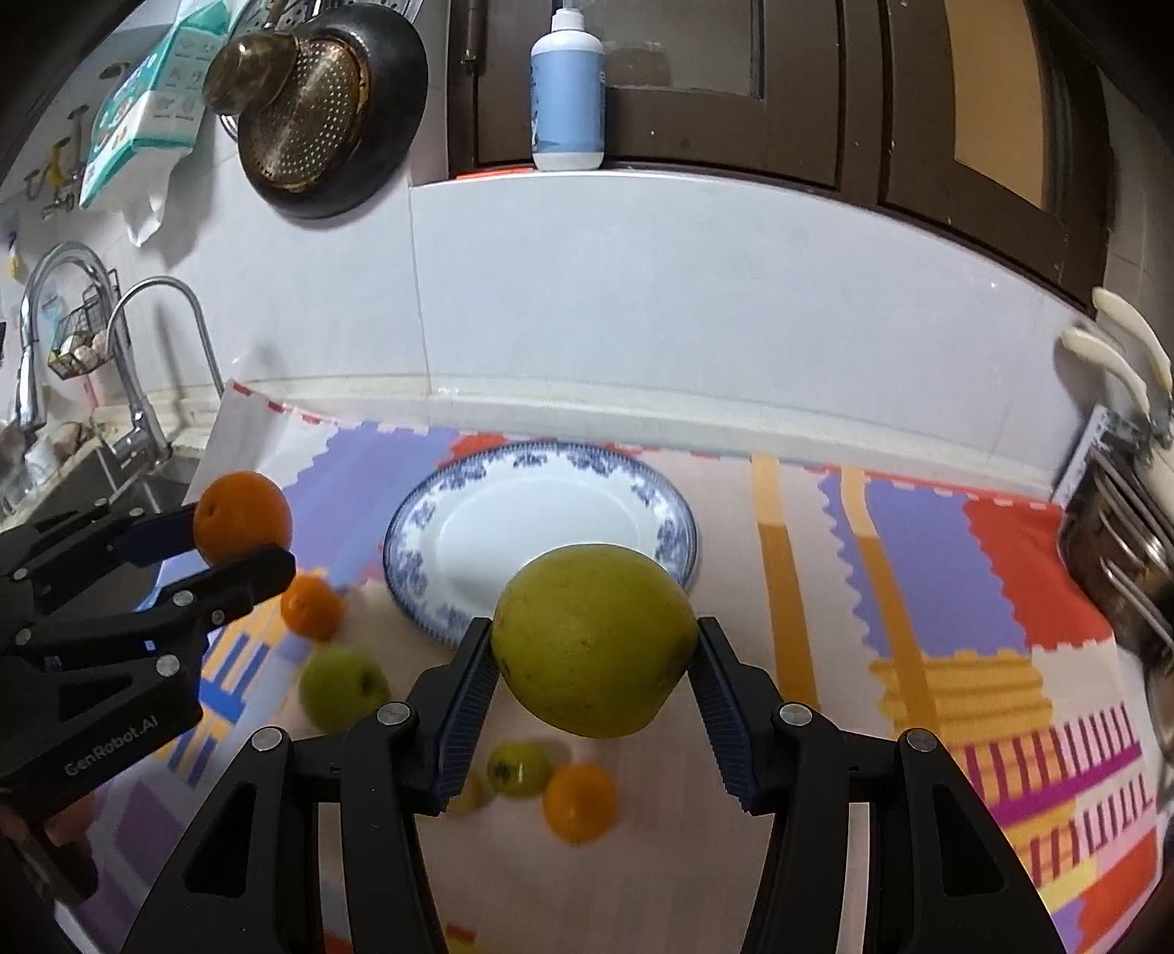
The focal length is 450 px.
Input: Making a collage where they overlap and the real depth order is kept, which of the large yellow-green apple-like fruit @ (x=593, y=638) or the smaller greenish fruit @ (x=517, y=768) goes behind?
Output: the smaller greenish fruit
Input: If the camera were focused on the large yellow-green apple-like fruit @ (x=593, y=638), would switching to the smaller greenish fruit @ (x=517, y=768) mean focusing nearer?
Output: no
